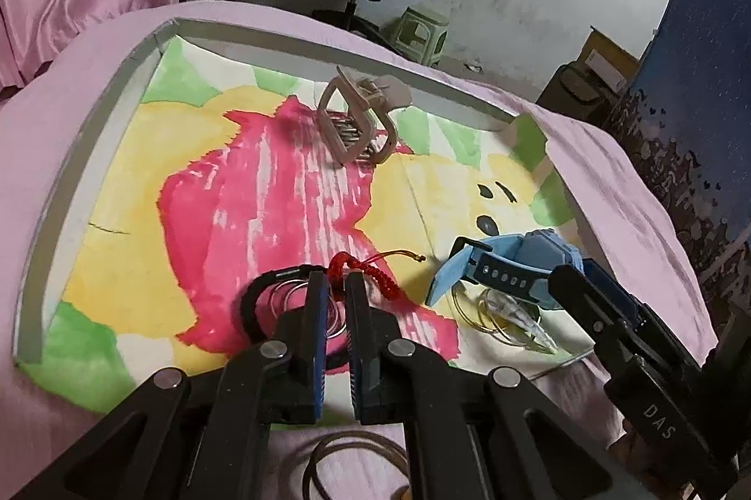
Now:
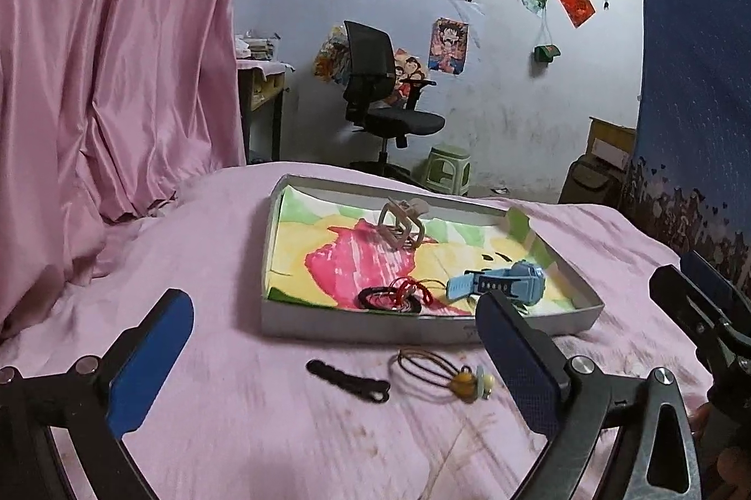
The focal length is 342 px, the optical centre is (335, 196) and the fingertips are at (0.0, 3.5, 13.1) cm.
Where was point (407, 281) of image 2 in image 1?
[345, 256]
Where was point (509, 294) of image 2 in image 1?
[527, 295]
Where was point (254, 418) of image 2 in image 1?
out of view
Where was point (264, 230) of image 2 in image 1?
[102, 124]
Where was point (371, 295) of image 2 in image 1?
[271, 290]
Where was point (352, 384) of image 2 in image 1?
out of view
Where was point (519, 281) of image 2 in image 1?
[545, 278]
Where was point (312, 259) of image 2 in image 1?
[176, 188]
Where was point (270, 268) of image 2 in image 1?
[88, 218]
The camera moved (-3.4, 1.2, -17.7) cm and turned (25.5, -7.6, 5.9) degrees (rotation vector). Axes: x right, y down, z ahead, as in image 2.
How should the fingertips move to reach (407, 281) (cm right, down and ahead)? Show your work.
In image 1: (345, 256)
Lens distortion: small
Without the rotation = (345, 256) rotated by (-25.5, 7.6, -5.9) degrees = (415, 438)
Parallax in y = 438 − 281 = 157 px
Pixels from centre = 438 − 196 = 242 px
Depth = (focal length × move down − pixels from centre × move ahead) / parallax = (342 × 1.2 − 242 × (-17.7)) / 157 = (410.4 − (-4283.4)) / 157 = 4693.8 / 157 = 29.9 cm
Right of the camera ≈ 6.6 cm
Down from the camera ≈ 7.8 cm
Offset = (right, down, depth) − fingertips = (6.6, 7.8, 29.9) − (0.0, 3.5, 13.1) = (6.6, 4.3, 16.8) cm
If I closed now, would that point be between the fingertips? no
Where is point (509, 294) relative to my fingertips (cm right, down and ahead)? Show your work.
In image 1: (527, 295)
Lens distortion: large, but it mostly cancels out here
Without the rotation = (527, 295) rotated by (-25.5, 7.6, -5.9) degrees = (684, 490)
Parallax in y = 490 − 294 = 196 px
Pixels from centre = 490 − 196 = 294 px
Depth = (focal length × move down − pixels from centre × move ahead) / parallax = (342 × 1.2 − 294 × (-17.7)) / 196 = (410.4 − (-5203.8)) / 196 = 5614.2 / 196 = 28.6 cm
Right of the camera ≈ 16.6 cm
Down from the camera ≈ 9.4 cm
Offset = (right, down, depth) − fingertips = (16.6, 9.4, 28.6) − (0.0, 3.5, 13.1) = (16.6, 5.9, 15.5) cm
If I closed now, would that point be between the fingertips? no
